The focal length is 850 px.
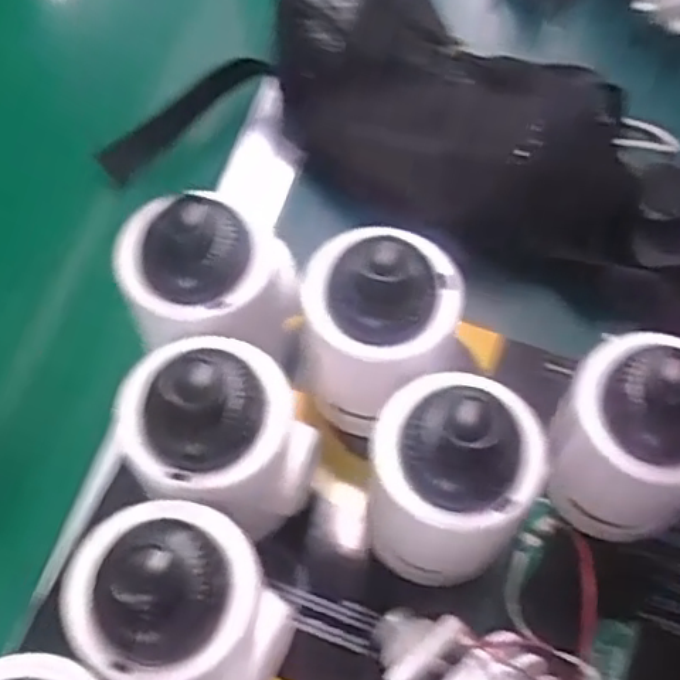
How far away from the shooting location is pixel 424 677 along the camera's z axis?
1.221 ft

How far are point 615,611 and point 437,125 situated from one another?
29.7 centimetres

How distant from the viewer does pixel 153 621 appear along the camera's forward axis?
0.33m

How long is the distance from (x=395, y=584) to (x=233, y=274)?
0.18m

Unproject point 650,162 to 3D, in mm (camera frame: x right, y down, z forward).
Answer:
(188, -107, 510)

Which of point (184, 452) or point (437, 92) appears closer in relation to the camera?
point (184, 452)

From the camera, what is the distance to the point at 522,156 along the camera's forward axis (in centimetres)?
51.7

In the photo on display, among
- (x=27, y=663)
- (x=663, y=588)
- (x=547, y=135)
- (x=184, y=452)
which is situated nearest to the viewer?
(x=27, y=663)

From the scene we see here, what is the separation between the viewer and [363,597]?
0.44 m

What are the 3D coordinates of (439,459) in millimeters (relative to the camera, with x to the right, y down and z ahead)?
(43, 51, 361)

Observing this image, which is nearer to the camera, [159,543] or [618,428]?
[159,543]

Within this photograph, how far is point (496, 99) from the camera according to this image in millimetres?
510

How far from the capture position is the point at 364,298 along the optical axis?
1.286 feet

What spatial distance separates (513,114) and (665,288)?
0.14 m

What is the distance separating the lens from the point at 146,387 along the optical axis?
0.37 metres

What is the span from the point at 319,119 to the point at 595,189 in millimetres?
174

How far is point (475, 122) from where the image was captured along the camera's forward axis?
1.698ft

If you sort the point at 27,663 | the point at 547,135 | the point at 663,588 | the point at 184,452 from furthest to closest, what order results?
the point at 547,135 → the point at 663,588 → the point at 184,452 → the point at 27,663

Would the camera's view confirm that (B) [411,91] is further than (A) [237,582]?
Yes

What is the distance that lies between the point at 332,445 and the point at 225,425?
0.379 feet

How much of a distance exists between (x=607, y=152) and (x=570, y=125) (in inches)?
1.08

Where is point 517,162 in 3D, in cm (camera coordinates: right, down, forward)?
(10.9, -10.8, 51.8)

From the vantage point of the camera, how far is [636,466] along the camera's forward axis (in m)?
0.36
